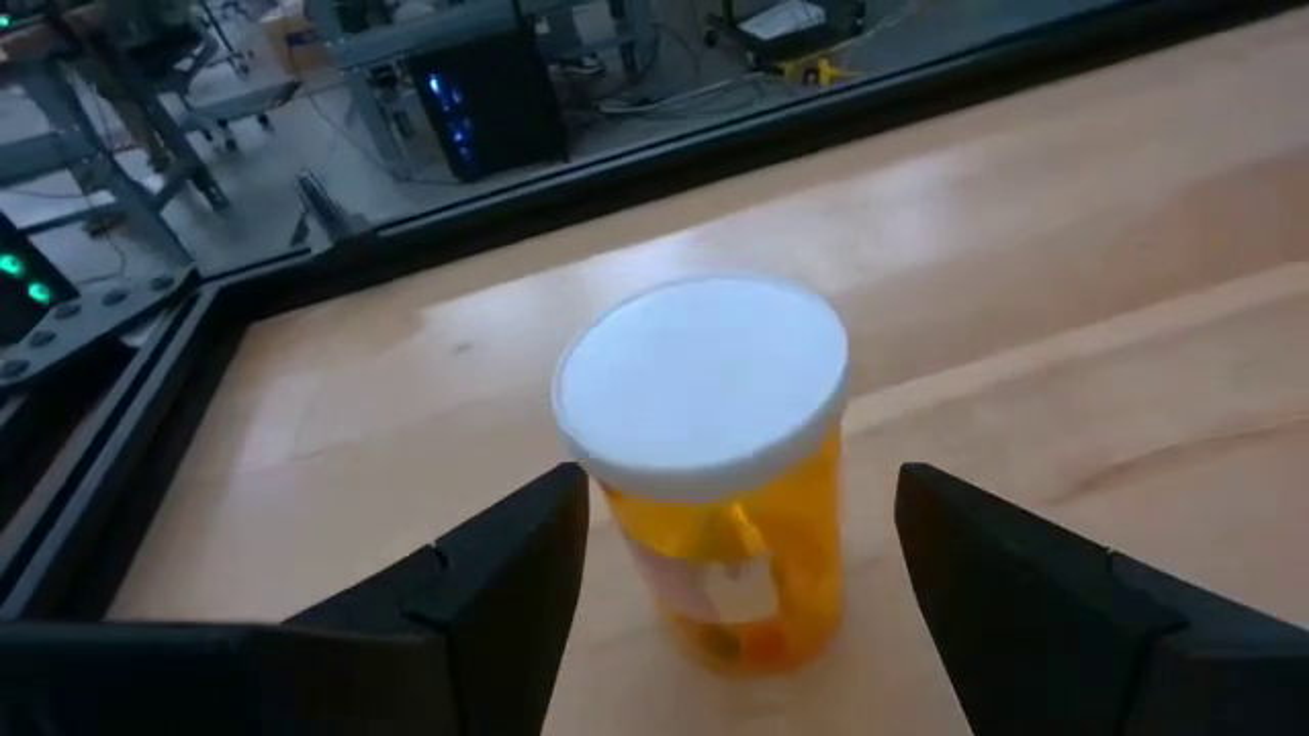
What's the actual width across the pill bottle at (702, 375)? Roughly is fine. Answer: 4 cm.
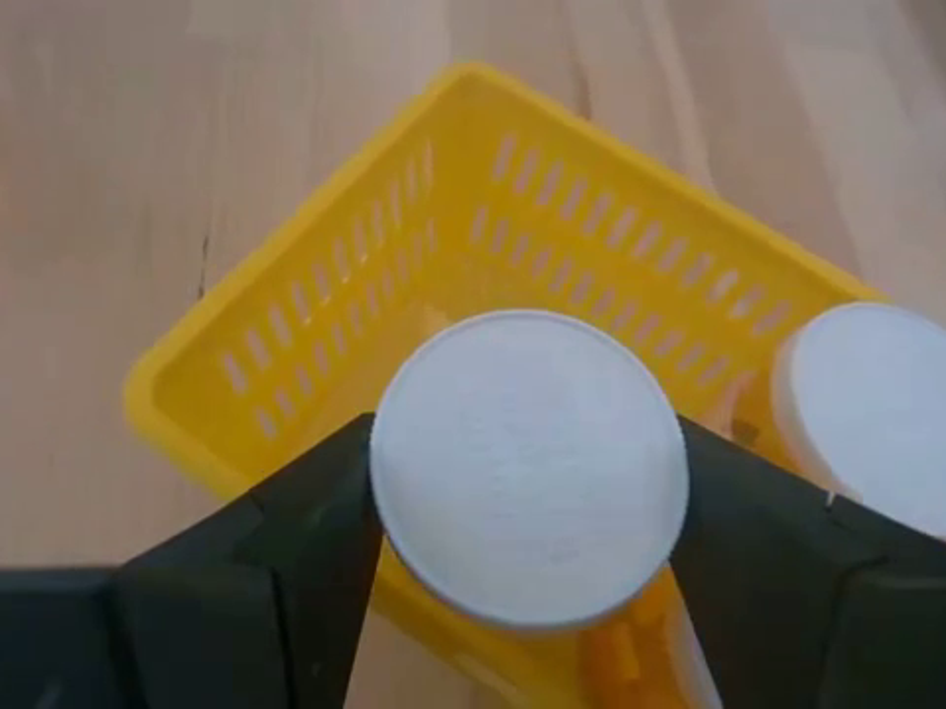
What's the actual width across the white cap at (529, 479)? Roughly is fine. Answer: 4 cm.
